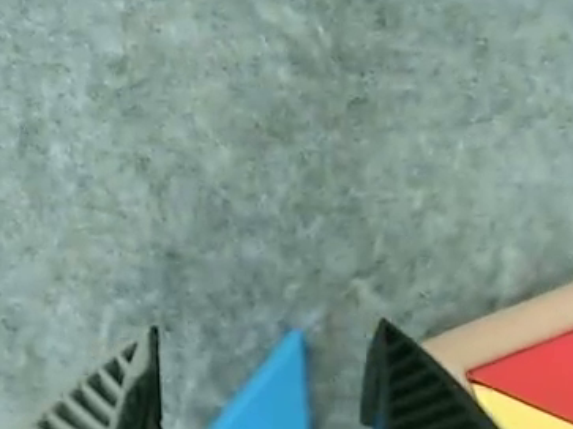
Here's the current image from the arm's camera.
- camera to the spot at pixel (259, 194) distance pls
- 17.7 centimeters
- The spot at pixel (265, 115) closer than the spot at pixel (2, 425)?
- Nope
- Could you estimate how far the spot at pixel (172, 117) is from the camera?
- 17.9 centimeters
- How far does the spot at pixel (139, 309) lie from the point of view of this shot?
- 16.6 centimeters
